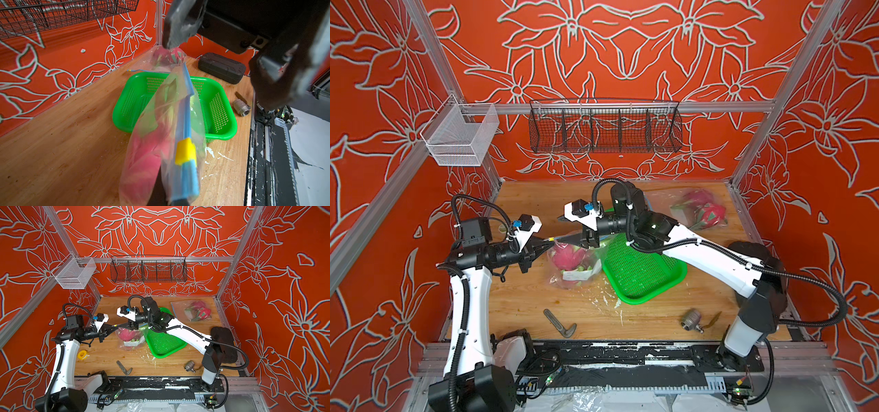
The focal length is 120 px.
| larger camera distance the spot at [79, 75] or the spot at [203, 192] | The spot at [79, 75] |
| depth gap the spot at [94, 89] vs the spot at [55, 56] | 4 inches |
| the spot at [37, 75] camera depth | 16 inches |
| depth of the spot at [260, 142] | 16 inches |
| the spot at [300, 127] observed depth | 18 inches |
